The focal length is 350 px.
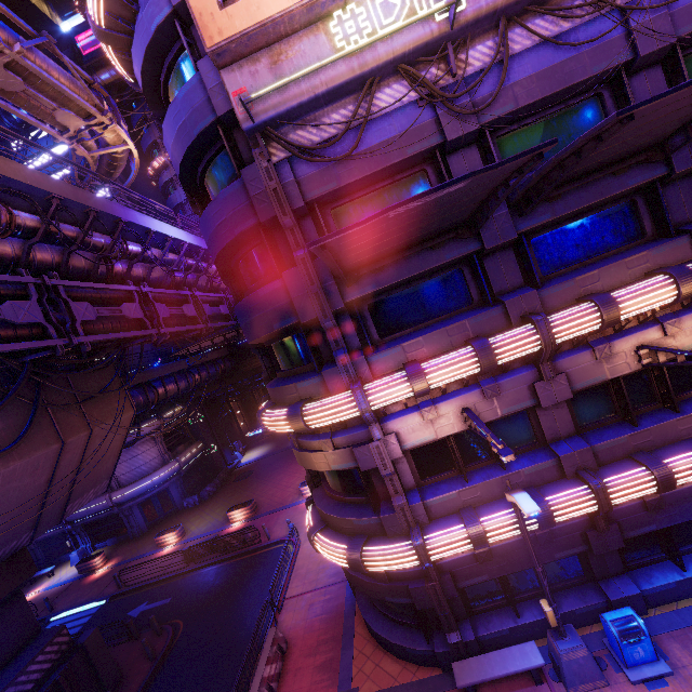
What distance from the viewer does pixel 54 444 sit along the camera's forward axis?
13602 mm

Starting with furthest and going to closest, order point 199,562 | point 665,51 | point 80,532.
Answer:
point 80,532 → point 199,562 → point 665,51

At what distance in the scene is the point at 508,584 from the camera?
11062 mm

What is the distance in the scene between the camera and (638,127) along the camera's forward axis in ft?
21.6

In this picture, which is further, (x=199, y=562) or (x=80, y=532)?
(x=80, y=532)

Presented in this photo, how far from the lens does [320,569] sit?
17516mm

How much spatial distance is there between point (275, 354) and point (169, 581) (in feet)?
65.0

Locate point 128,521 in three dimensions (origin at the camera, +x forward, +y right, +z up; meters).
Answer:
(30.98, -19.51, -15.73)

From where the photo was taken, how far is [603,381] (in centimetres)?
965

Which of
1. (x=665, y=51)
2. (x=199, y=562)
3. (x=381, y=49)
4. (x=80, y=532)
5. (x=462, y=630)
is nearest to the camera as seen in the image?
(x=381, y=49)

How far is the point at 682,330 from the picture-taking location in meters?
9.26

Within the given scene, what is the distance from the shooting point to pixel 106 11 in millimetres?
10289

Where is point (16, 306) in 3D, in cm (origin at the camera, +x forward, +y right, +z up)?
(1059, -1007, 121)

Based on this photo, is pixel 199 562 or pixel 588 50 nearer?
pixel 588 50

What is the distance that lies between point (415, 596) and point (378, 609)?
10.4 ft

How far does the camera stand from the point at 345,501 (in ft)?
38.5

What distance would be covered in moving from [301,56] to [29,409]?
1524cm

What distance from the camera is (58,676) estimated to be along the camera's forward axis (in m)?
13.4

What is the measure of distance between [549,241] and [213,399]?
132 ft

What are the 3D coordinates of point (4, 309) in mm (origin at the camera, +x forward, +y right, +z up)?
(10266, -10121, 1075)

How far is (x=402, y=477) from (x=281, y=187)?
9212 millimetres

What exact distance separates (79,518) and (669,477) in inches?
1589

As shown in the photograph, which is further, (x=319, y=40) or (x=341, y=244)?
(x=319, y=40)
